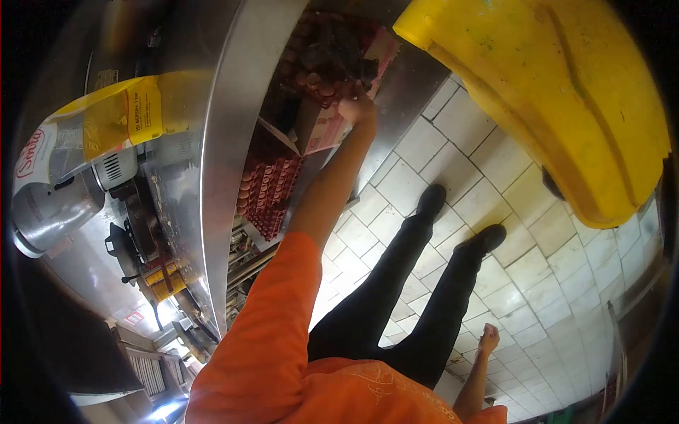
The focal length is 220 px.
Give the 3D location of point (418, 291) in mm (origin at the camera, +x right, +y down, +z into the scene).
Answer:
(408, 479, 1123)

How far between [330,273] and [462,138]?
3.817 ft

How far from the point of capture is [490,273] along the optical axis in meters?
0.858

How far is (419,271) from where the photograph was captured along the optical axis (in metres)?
1.073

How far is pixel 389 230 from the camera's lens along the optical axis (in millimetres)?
1084

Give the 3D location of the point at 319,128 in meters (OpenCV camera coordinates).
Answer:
(-0.083, -0.242, 0.637)

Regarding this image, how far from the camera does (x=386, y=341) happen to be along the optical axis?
1397 millimetres

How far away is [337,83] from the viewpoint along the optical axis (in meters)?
0.472

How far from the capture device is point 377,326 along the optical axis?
19.47 inches

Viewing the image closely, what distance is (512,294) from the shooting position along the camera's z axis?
32.04 inches

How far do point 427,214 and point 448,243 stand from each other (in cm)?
19.3

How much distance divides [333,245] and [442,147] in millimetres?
873

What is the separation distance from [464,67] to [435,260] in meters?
0.972

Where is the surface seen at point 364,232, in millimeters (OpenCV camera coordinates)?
(98, 133, 1167)

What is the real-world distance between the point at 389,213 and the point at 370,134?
2.336ft

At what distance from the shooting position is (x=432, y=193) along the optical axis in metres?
0.879

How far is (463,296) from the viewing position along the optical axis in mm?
536

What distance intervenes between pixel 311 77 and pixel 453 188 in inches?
26.99
